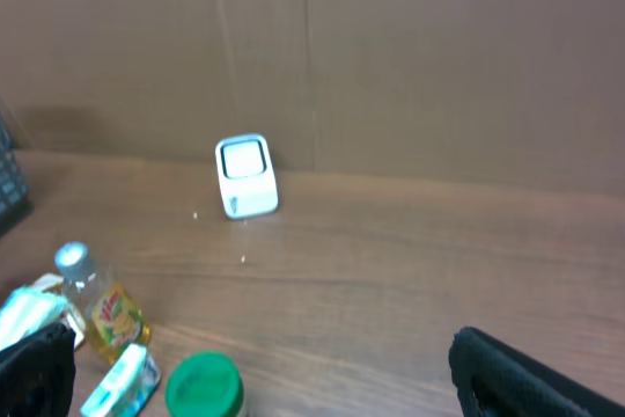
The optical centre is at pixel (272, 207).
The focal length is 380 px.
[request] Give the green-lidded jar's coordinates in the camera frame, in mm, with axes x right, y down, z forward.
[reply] (-58, 159, 319)
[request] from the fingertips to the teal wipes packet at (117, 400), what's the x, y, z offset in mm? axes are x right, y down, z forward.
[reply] (-150, 154, 268)
